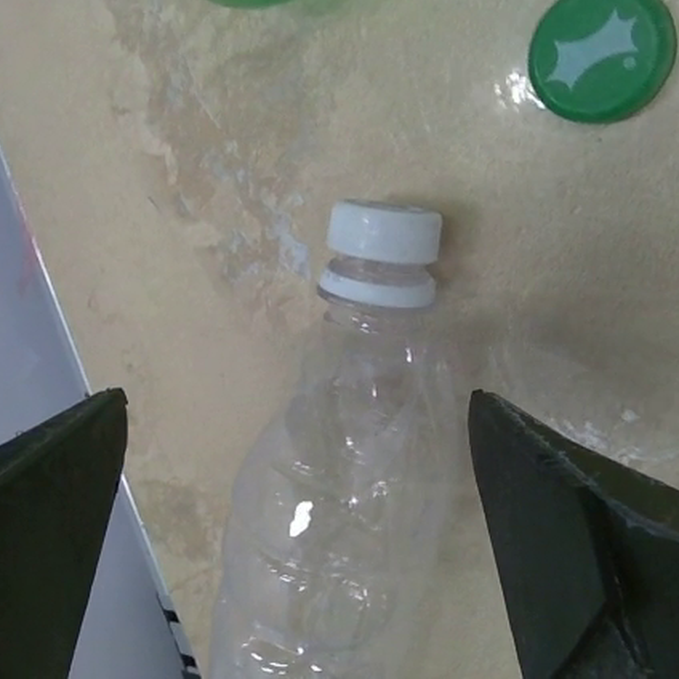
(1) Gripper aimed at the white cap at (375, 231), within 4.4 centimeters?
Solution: yep
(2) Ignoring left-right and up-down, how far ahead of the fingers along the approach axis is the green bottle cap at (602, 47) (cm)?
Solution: 4.5 centimeters
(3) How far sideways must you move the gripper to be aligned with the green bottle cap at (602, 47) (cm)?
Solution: right 6.6 centimeters
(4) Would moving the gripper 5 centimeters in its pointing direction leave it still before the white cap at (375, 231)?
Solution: nope
